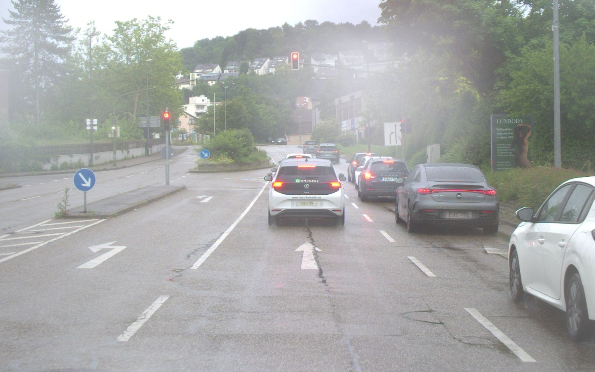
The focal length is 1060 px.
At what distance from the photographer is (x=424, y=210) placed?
21936 mm

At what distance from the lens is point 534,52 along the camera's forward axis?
31.7 m

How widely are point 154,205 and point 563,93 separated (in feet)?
41.3

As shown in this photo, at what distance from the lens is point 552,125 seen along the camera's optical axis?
103ft

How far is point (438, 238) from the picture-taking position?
21.8 meters

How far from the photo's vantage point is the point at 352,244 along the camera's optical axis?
1967 centimetres

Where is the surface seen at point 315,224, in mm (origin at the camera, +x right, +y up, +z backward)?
(449, -951, -23959)

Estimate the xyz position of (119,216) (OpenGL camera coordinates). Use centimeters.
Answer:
(-448, -86, -2702)

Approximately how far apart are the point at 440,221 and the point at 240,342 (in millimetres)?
13269

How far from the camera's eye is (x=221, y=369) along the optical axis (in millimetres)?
7979

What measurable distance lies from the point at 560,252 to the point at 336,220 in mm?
14037

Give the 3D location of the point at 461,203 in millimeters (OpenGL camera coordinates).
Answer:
(3405, -440, -21816)

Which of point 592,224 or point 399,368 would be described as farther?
point 592,224

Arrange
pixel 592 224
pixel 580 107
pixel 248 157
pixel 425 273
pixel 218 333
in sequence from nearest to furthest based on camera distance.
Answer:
pixel 592 224 < pixel 218 333 < pixel 425 273 < pixel 580 107 < pixel 248 157

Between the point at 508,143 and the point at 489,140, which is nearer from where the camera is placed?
the point at 508,143

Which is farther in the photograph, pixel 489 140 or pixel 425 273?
pixel 489 140

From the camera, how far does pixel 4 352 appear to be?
8.65 metres

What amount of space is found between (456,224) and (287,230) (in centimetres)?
386

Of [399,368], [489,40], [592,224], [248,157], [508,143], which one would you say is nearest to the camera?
[399,368]

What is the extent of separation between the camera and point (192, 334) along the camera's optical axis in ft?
31.8

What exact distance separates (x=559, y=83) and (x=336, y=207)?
33.9 feet

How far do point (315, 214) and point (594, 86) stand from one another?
34.8 ft

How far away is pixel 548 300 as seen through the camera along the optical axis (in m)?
10.5
